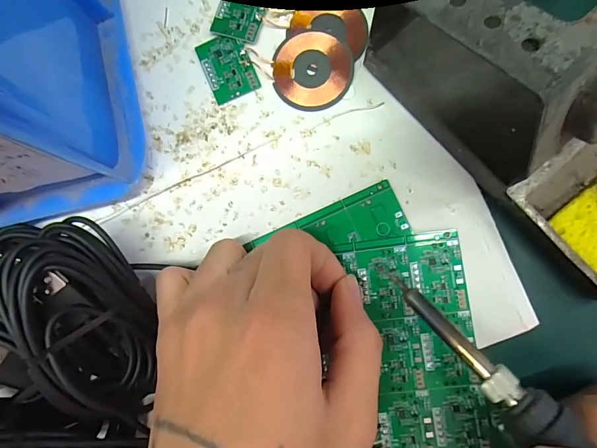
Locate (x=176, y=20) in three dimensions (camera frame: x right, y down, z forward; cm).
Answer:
(-6.6, -11.0, 20.4)

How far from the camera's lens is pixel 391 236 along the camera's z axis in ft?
0.605

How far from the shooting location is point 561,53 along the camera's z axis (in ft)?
0.384

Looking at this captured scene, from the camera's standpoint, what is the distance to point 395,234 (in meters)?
0.185

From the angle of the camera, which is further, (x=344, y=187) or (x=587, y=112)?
(x=344, y=187)

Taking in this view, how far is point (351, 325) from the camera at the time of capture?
0.502 ft

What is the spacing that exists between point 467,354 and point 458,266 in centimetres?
4.6

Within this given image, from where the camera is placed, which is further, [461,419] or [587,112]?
[461,419]

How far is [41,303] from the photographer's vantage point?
0.486ft

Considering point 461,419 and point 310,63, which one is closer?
point 461,419

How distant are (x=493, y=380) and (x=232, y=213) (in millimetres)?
136

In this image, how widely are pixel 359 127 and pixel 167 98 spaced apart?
0.104 meters

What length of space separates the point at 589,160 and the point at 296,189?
139mm

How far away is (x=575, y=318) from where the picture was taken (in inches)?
6.96

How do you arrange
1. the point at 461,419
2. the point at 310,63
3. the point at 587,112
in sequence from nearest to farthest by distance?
the point at 587,112 → the point at 461,419 → the point at 310,63

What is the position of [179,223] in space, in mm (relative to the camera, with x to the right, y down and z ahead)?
(-62, 0, 196)

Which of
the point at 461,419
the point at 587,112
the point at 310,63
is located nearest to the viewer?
the point at 587,112

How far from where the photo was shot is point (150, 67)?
0.205 m

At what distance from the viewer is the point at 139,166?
0.186 metres

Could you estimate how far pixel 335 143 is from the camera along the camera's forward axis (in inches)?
7.61

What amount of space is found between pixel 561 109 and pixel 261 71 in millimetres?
135

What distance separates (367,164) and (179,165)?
0.321 feet

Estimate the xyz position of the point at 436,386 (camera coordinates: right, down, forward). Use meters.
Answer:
(0.065, 0.076, 0.176)
